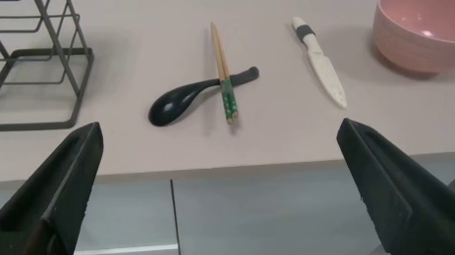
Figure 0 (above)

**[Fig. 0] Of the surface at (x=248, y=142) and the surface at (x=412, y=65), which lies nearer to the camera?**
the surface at (x=248, y=142)

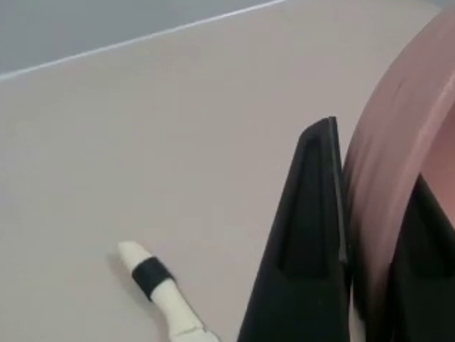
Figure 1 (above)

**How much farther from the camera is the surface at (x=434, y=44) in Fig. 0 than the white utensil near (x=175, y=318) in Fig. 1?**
6.0cm

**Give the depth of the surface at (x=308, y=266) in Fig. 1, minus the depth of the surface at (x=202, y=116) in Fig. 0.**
-30.6cm

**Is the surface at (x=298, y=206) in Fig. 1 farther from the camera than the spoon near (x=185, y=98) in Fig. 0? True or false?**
false

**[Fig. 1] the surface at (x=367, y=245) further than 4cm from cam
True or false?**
true

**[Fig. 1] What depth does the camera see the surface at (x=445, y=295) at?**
6.6cm

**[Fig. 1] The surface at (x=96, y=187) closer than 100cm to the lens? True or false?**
true

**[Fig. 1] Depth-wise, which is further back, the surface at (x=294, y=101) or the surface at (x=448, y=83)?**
the surface at (x=294, y=101)

